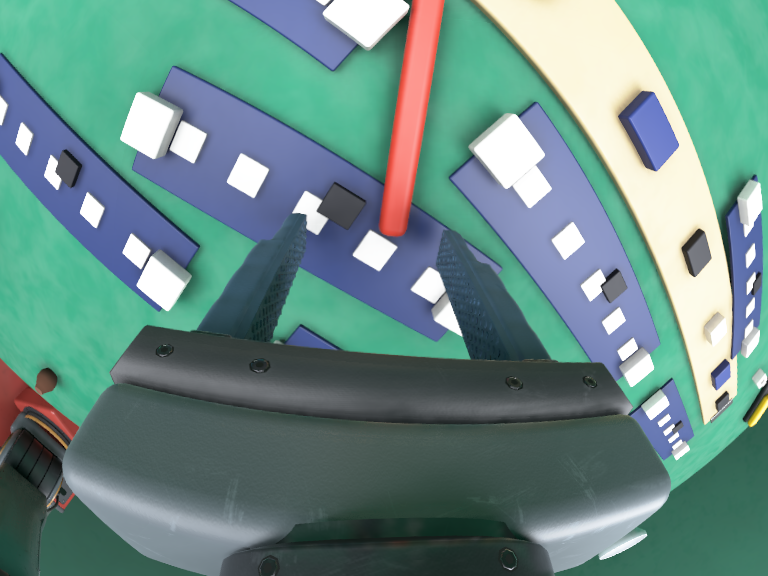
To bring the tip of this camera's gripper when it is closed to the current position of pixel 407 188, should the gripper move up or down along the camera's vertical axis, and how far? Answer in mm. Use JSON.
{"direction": "up", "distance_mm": 30}

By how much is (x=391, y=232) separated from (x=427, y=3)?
0.14 metres

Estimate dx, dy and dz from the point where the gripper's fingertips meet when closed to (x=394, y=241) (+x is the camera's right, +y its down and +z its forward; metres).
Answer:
(0.013, -0.002, 0.023)

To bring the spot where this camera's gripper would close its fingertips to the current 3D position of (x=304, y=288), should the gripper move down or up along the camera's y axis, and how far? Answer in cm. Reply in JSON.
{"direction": "down", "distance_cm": 2.9}

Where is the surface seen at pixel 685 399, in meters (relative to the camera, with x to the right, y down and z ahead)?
(0.463, 0.171, 0.371)

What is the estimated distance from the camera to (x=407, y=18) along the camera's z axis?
0.532 feet

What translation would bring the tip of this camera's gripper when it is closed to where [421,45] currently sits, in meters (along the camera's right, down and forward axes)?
(0.027, -0.104, -0.048)

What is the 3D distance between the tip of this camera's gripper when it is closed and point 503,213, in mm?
91

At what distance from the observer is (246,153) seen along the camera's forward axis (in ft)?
0.64

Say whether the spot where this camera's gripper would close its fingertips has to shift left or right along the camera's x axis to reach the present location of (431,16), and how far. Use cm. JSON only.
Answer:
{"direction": "right", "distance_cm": 3.2}

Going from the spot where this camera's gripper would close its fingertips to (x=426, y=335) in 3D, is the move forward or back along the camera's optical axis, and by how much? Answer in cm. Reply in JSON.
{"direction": "forward", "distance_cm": 6.3}

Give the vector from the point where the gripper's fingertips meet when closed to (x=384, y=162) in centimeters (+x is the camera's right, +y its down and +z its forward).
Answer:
(0.7, -5.0, 0.2)

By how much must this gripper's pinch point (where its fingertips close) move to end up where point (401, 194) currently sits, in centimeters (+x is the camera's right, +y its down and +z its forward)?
(1.7, -2.7, -0.4)

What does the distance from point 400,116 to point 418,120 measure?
0.41 inches

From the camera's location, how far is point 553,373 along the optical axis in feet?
0.27

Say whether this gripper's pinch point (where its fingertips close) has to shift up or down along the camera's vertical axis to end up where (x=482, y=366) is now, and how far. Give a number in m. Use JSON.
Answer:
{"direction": "down", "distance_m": 0.048}

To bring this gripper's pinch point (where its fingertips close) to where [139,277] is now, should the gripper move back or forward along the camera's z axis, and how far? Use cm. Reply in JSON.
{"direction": "forward", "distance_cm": 2.7}

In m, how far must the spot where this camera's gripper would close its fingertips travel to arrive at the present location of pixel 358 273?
0.04

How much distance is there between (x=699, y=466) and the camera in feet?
1.84
